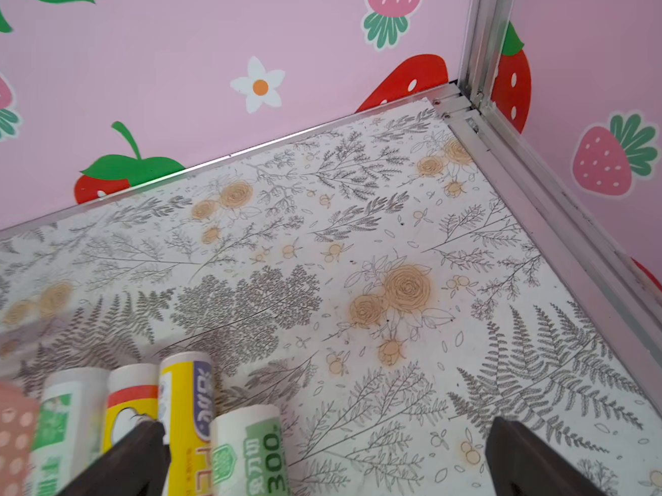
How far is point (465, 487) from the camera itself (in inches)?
8.65

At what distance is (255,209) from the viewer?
0.379 m

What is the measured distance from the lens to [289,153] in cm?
42.1

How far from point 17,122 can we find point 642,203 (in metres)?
0.616

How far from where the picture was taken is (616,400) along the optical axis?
0.232 metres

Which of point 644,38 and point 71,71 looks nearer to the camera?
point 644,38

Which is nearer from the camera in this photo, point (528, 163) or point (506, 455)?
point (506, 455)

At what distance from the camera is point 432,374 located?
259mm

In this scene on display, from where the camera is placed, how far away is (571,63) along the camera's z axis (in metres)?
0.324

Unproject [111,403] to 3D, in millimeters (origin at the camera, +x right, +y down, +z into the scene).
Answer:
(-164, 108, 248)

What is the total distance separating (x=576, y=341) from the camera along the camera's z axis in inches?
10.10

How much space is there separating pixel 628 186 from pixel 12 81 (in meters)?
0.594

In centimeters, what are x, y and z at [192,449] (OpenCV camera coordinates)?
(-9.5, 12.8, 22.8)

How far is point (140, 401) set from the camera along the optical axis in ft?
0.825

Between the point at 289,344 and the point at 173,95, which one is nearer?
the point at 289,344

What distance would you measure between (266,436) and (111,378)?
0.449 feet

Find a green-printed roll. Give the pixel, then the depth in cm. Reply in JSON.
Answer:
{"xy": [252, 467], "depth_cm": 20.8}

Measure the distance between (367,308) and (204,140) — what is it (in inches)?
11.40
